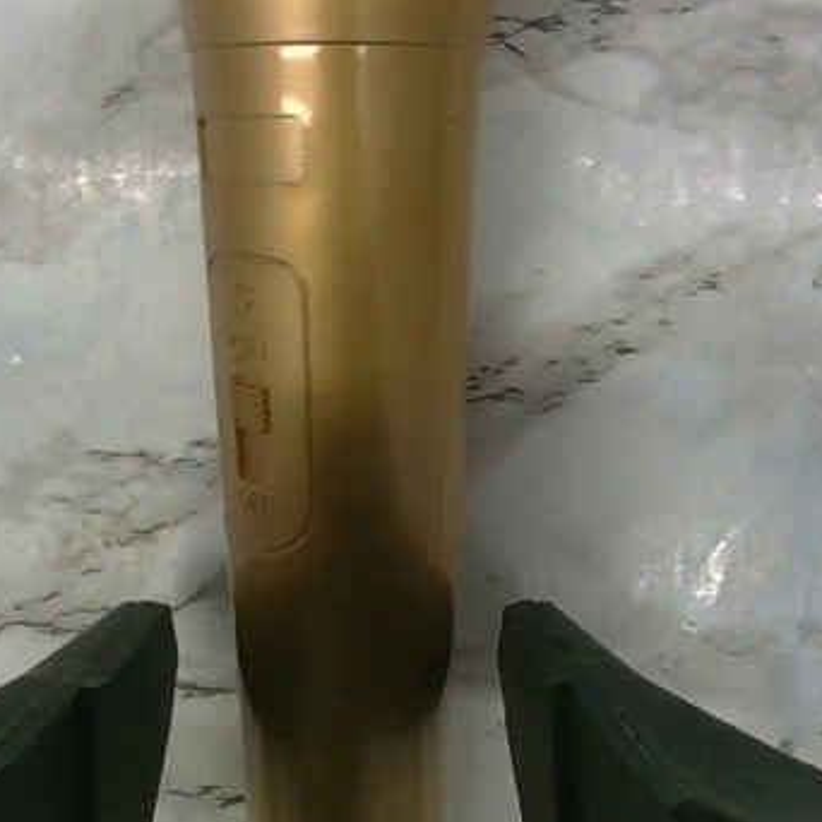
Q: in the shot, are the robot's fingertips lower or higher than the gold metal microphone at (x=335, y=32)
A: lower
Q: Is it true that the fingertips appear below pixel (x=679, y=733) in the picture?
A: no
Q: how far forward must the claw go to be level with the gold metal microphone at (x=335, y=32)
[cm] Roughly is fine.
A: 2 cm
